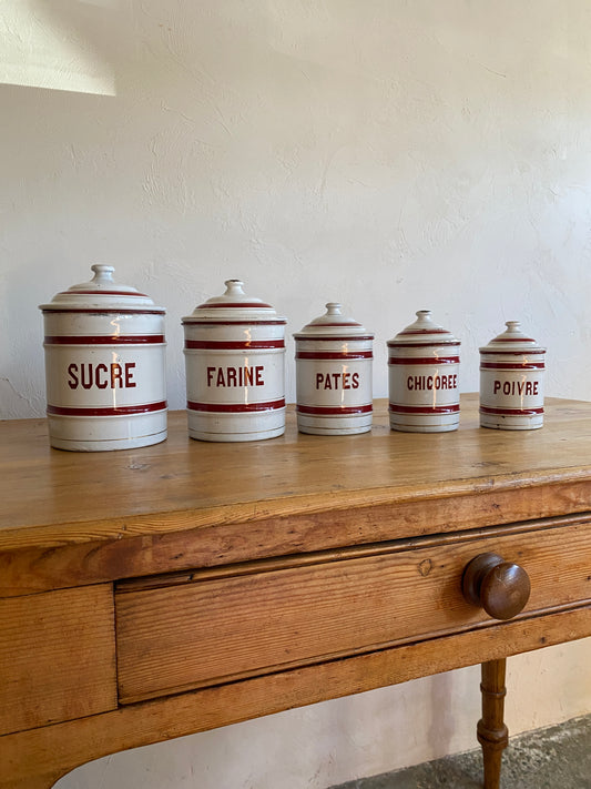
Find the depth of the canister lid at (101, 296). [mm]
Answer: 912
Find the depth of the largest canister at (104, 366). [mm]
Answer: 911
Find the depth of the wooden drawer knob at (496, 586). [mm]
Answer: 790
Find the depth of pixel (423, 556). [mm]
Answer: 797
Find the depth of pixel (132, 138). [mm]
Answer: 1225
Find the depth of pixel (94, 674). [mm]
Answer: 698
please estimate depth for pixel (13, 42)
[mm]
Answer: 1152
Using depth, how far is the largest canister at (104, 366) from the canister lid at (101, 296)? [mm]
Answer: 77
